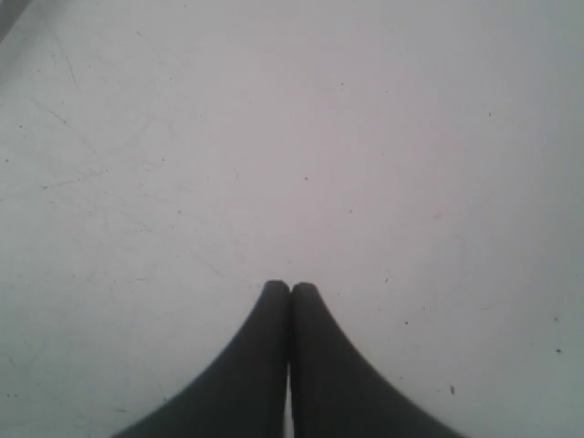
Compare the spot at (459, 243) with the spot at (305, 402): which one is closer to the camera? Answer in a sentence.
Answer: Of the spot at (459, 243) and the spot at (305, 402), the camera is closer to the spot at (305, 402).
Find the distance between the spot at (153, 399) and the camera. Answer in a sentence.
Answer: From where the picture was taken, the spot at (153, 399) is about 24.7 cm away.
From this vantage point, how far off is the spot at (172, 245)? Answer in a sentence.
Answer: From the viewpoint of this photo, the spot at (172, 245) is 26.0 cm away.
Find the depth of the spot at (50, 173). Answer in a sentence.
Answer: From the look of it, the spot at (50, 173) is 25.5 cm from the camera.
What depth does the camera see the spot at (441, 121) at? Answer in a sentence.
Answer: The spot at (441, 121) appears at a camera distance of 29.8 cm.
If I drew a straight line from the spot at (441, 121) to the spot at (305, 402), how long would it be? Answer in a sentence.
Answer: A straight line from the spot at (441, 121) to the spot at (305, 402) would be 25.8 cm long.
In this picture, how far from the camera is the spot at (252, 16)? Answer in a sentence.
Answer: The range from the camera to the spot at (252, 16) is 28.7 cm.
